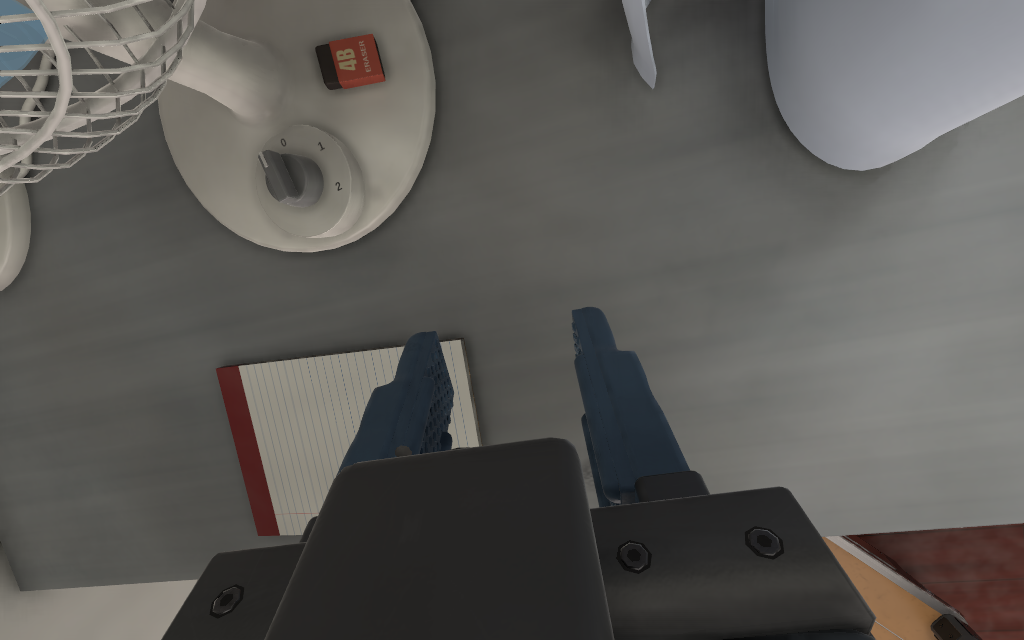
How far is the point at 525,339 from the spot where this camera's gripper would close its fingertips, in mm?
151

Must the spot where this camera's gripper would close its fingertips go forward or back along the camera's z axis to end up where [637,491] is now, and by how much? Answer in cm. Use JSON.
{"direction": "back", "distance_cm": 7.6}

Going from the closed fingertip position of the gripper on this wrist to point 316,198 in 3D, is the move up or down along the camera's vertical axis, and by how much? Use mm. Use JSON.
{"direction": "up", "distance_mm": 89}

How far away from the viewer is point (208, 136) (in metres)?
0.299

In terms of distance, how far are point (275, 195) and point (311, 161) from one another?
0.107 ft

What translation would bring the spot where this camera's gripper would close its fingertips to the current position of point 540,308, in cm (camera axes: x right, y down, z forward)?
(2.0, -2.0, 14.5)

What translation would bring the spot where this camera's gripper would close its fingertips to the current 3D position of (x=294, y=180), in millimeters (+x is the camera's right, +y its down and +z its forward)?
(-131, -96, 109)

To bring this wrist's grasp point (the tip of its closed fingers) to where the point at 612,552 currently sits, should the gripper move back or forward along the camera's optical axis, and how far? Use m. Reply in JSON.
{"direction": "back", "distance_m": 0.095}

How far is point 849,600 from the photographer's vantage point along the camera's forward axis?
53 mm

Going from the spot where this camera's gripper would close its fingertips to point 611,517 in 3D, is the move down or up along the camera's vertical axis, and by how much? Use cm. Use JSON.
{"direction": "down", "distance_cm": 1.9}

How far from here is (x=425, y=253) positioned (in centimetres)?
31.3

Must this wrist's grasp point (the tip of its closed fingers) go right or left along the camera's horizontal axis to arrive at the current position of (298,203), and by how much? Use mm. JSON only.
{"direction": "left", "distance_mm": 132}

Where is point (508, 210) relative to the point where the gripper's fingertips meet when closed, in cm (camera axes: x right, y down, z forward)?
(-0.2, -8.5, 13.8)

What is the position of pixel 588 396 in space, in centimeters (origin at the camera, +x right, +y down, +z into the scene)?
(1.9, 1.9, 11.0)

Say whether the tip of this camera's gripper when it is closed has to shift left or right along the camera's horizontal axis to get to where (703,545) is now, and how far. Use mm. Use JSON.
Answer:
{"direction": "right", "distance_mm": 28}

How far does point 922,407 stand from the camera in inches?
10.46

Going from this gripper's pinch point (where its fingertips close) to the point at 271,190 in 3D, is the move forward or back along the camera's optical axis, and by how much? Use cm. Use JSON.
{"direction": "forward", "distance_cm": 11.3}

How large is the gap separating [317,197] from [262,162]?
0.035 meters

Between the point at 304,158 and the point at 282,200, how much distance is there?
0.032 m

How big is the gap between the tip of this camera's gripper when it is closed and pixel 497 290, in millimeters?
152
